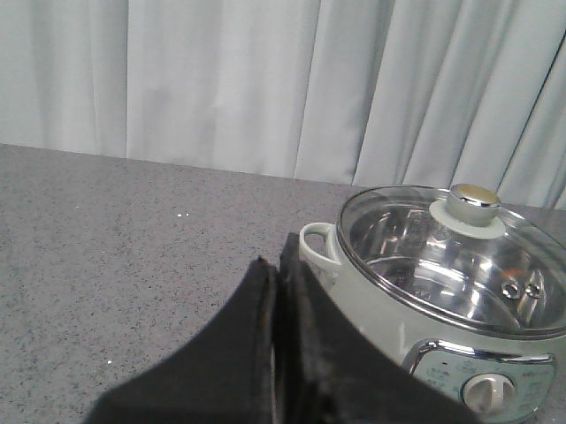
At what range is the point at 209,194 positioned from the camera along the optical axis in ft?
2.409

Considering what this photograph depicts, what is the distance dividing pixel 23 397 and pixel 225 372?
408mm

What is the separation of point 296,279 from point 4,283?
0.504 m

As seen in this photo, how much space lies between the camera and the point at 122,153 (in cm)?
80.4

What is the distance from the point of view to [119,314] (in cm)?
47.5

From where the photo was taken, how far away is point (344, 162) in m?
0.819

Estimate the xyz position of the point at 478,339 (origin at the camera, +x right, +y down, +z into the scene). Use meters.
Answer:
(0.147, 0.111, 0.330)

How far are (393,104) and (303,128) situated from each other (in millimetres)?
162

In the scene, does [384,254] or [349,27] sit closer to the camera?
[384,254]

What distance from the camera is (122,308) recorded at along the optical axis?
0.482 m

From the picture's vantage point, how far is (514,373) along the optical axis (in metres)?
0.334

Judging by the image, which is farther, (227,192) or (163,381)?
(227,192)

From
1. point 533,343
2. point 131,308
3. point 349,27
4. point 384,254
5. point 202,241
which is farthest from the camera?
point 349,27

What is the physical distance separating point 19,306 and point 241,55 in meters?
0.486

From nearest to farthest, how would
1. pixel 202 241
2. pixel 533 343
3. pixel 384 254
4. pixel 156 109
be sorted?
pixel 533 343 < pixel 384 254 < pixel 202 241 < pixel 156 109

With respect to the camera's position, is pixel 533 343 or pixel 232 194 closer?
pixel 533 343

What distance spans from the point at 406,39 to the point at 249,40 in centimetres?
25.4

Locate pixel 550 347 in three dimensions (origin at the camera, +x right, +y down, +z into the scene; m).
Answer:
(0.206, 0.120, 0.338)

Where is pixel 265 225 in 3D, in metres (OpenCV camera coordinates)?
(-0.028, 0.052, 0.671)

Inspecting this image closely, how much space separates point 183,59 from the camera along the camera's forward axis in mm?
726

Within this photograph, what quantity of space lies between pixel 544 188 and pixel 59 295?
85.5 centimetres

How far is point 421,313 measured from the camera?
340mm

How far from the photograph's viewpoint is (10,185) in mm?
673
